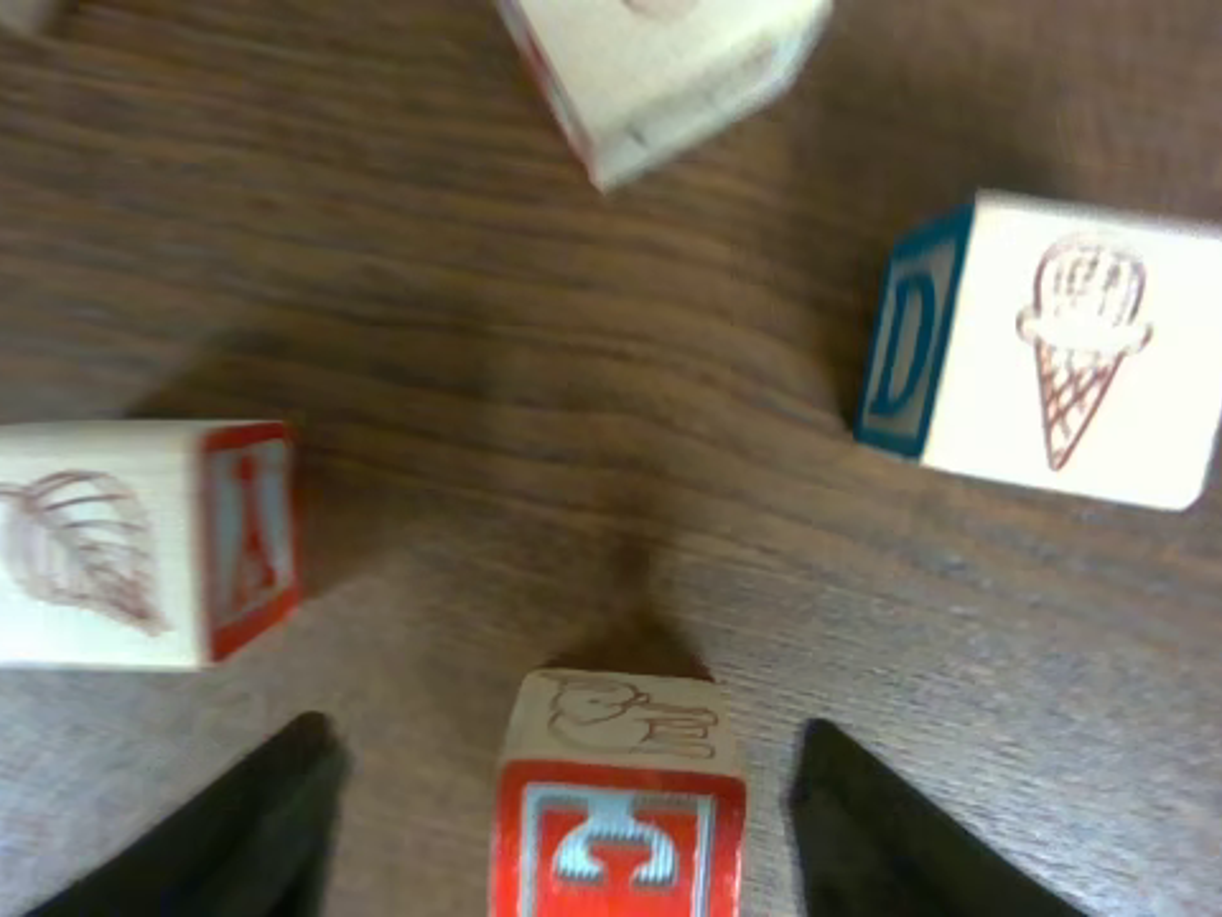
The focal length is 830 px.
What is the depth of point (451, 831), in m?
0.133
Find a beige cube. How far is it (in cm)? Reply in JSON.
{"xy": [123, 518], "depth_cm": 9.8}
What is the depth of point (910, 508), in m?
0.122
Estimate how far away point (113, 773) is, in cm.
13.6
